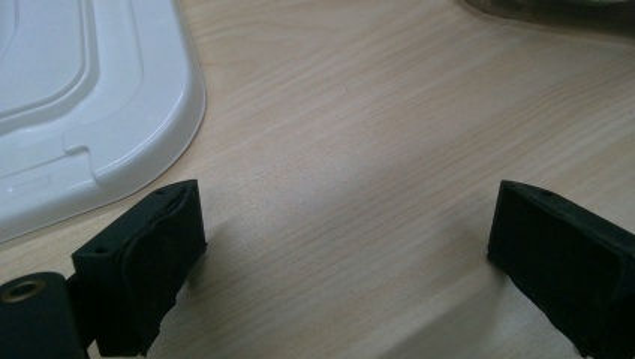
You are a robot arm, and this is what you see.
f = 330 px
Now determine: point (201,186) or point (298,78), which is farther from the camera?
point (298,78)
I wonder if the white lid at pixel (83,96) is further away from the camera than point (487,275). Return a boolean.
True
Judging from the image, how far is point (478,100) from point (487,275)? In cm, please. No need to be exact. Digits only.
7
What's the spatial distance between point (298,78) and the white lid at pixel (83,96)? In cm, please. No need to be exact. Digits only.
8
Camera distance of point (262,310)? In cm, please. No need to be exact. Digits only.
9
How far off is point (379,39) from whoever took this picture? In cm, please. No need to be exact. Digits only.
14
